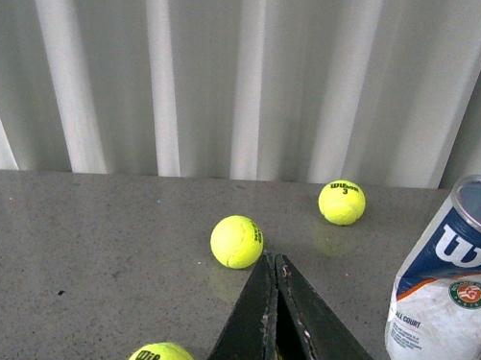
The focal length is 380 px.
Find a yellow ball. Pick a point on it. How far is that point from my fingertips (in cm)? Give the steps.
Where the fingertips would meet: pixel (265, 269), depth: about 10.2 cm
Yellow ball: pixel (237, 240), depth: about 46.6 cm
Forward = object depth - fingertip depth = 46.6 - 10.2 = 36.4 cm
Right of the fingertips: about -0.2 cm
Down from the fingertips: about 4.1 cm
Total distance = sqrt(forward^2 + right^2 + down^2) = sqrt(36.4^2 + (-0.2)^2 + 4.1^2) = 36.6 cm
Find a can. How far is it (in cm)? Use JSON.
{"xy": [468, 278], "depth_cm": 30.2}
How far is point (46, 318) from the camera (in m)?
0.415
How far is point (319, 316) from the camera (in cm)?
7.5
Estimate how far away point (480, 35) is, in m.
0.555
